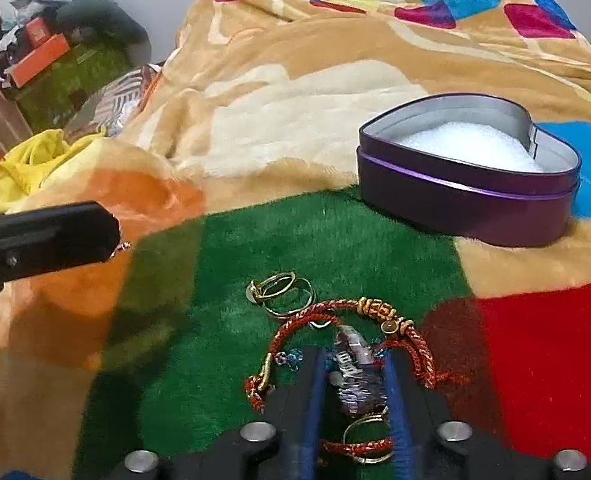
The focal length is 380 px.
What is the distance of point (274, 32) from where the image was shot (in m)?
0.372

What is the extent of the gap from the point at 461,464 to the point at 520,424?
0.043 metres

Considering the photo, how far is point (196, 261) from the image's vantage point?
0.593ft

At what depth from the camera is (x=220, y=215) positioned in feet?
0.673

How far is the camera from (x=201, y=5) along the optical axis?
2.149 ft

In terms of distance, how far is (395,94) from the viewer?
267mm

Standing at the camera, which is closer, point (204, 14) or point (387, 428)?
point (387, 428)

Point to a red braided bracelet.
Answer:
[300, 324]

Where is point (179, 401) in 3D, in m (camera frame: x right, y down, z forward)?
(-0.044, 0.057, 0.125)

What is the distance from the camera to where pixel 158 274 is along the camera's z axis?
0.572ft

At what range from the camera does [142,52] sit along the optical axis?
162.0cm

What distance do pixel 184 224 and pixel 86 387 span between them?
0.343 ft

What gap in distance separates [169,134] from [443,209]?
0.802 feet

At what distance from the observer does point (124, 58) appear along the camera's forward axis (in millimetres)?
1598

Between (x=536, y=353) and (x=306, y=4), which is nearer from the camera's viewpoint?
(x=536, y=353)

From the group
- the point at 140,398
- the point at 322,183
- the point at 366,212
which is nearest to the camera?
the point at 140,398

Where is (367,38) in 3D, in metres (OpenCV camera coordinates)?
(0.062, -0.192, 0.321)

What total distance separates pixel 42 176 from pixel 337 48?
54.8 centimetres
